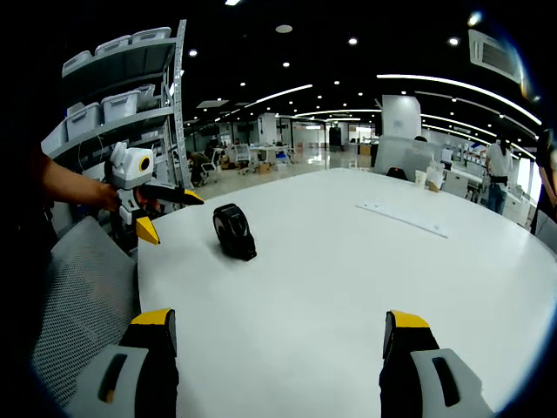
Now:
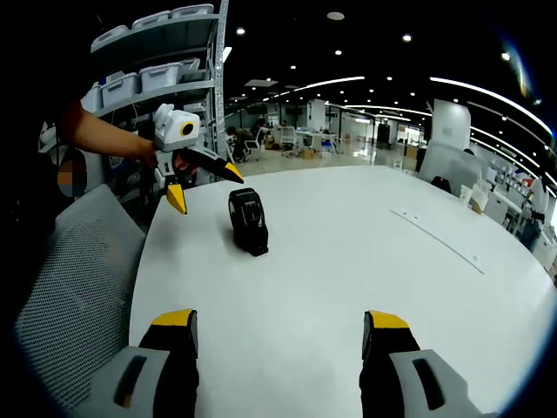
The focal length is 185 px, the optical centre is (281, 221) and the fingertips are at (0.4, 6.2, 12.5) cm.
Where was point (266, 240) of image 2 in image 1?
[253, 245]
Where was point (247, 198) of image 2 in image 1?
[231, 212]
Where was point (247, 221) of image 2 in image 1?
[236, 231]
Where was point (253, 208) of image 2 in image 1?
[239, 219]
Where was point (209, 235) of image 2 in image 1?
[198, 250]
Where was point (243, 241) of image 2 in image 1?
[232, 250]
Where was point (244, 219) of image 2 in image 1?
[232, 229]
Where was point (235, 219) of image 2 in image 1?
[223, 231]
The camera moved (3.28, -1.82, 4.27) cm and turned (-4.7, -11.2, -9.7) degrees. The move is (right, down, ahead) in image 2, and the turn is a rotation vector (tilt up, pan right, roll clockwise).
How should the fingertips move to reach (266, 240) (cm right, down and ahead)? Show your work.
Match in image 1: (253, 245)
Lens distortion: small
Corrected for the turn = (253, 245) rotated by (4.7, 11.2, 9.7) degrees = (287, 228)
Shift in x = 287 - 266 = 21 px
Pixels from centre = 287 - 281 = 6 px
Depth = (focal length * move right - pixels from centre * move ahead) / shift = (185 * 3.28 - 6 * 4.27) / 21 = (606.8 - 25.62) / 21 = 581.18 / 21 = 27.7 cm
Right of the camera = (x - centre x) * depth / focal length = (266 - 281) * 27.7 / 185 = -2.2 cm
Down from the camera = (y - centre y) * depth / focal length = (240 - 221) * 27.7 / 185 = 2.8 cm
Offset = (right, down, depth) - fingertips = (-2.2, 2.8, 27.7) - (0.4, 6.2, 12.5) = (-2.6, -3.4, 15.2) cm
Between the fingers? no
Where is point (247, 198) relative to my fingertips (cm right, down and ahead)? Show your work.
Match in image 1: (231, 212)
Lens distortion: small
Corrected for the turn = (231, 212) rotated by (4.7, 11.2, 9.7) degrees = (271, 192)
Shift in x = 271 - 247 = 24 px
Pixels from centre = 271 - 281 = -10 px
Depth = (focal length * move right - pixels from centre * move ahead) / shift = (185 * 3.28 - (-10) * 4.27) / 24 = (606.8 - (-42.7)) / 24 = 649.5 / 24 = 27.1 cm
Right of the camera ≈ -5.0 cm
Down from the camera ≈ -3.6 cm
Offset = (right, down, depth) - fingertips = (-5.0, -3.6, 27.1) - (0.4, 6.2, 12.5) = (-5.4, -9.8, 14.6) cm
Between the fingers? no
